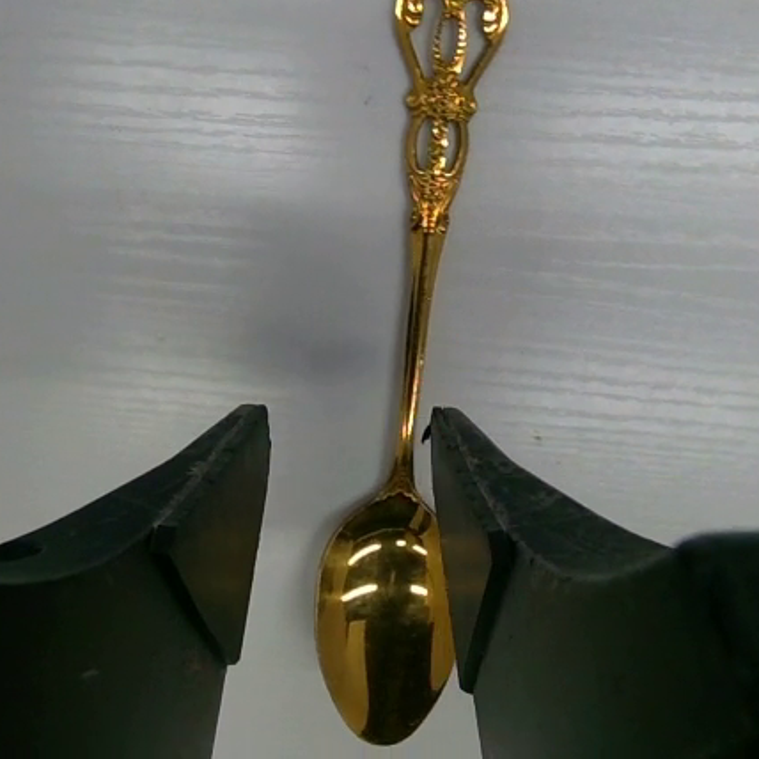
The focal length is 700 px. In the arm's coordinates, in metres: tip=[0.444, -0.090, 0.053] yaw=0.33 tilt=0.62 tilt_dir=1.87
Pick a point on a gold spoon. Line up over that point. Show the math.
Gold spoon: pixel (383, 642)
Spot straight below the gripper: (350, 368)
Error right in the image ≈ 0.008 m
Error up in the image ≈ -0.067 m
Image right, in the arm's axes = (cos(yaw), sin(yaw)) = (cos(0.33), sin(0.33)) = (0.946, 0.324)
Image up, in the arm's axes = (-sin(yaw), cos(yaw)) = (-0.324, 0.946)
Move = error right × image right + error up × image up = 0.008 × (0.946, 0.324) + (-0.067) × (-0.324, 0.946) = (0.029, -0.061) m
New position = tip + move = (0.444, -0.090) + (0.029, -0.061) = (0.473, -0.151) m
Length of the move = √(0.029² + (-0.061)²) = 0.068 m
Lined up before the move (within 0.02 m)? 0.068 ≥ 0.02, so no
